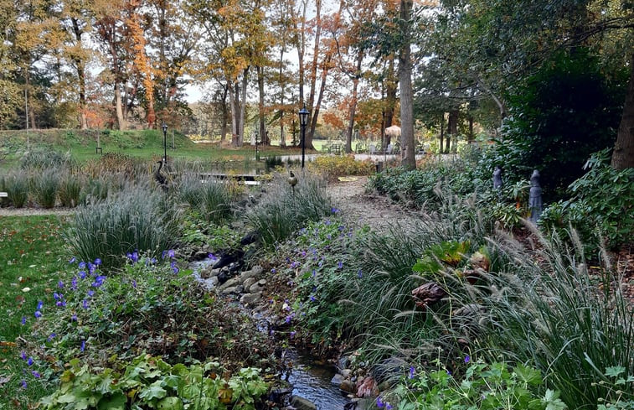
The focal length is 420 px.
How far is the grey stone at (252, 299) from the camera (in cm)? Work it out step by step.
Endpoints: (239, 300), (261, 297)
Physical span ~ 21.5 cm
Span in the image = sqrt((261 - 239)**2 + (300 - 297)**2) = 22 px
Distance from the camera = focal length * physical span / span in the image = 420 * 21.5 / 22 = 410.5 cm
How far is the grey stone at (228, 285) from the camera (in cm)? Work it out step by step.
Endpoints: (219, 290), (239, 279)
Physical span ~ 25.3 cm
Span in the image = sqrt((239 - 219)**2 + (290 - 279)**2) = 23 px
Distance from the camera = focal length * physical span / span in the image = 420 * 25.3 / 23 = 462.0 cm
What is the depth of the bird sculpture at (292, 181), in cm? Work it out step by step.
Endpoints: (290, 170), (293, 192)
Physical span ~ 30.2 cm
Span in the image = sqrt((293 - 290)**2 + (192 - 170)**2) = 22 px
Distance from the camera = focal length * physical span / span in the image = 420 * 30.2 / 22 = 576.5 cm
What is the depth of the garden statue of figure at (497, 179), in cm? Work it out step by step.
Endpoints: (496, 166), (497, 190)
Physical span ~ 32.6 cm
Span in the image = sqrt((497 - 496)**2 + (190 - 166)**2) = 24 px
Distance from the camera = focal length * physical span / span in the image = 420 * 32.6 / 24 = 570.5 cm
